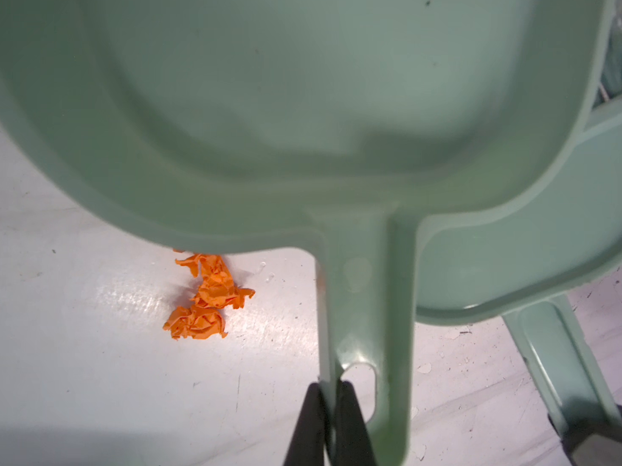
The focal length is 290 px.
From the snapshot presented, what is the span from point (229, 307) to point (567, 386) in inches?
7.25

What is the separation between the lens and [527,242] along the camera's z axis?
10.0 cm

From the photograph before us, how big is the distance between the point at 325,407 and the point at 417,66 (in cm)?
10.3

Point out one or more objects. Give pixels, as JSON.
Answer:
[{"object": "mint-green dustpan", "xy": [284, 97]}]

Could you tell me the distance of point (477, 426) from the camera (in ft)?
1.080

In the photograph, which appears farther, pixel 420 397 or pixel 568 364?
pixel 420 397

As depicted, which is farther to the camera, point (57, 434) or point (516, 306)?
point (57, 434)

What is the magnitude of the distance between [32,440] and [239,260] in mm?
154

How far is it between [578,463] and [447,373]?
0.208 meters

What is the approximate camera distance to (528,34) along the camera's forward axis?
0.285ft

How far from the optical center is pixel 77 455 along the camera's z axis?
0.192 meters

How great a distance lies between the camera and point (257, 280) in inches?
8.07

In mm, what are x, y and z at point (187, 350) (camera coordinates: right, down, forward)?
(-82, 75, 200)

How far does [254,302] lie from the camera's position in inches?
8.18

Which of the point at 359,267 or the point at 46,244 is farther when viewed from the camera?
the point at 46,244

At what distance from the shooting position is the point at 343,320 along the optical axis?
80 millimetres

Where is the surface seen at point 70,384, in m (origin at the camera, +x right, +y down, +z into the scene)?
(-0.143, 0.086, 0.182)

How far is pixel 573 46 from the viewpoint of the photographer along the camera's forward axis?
7.8 centimetres
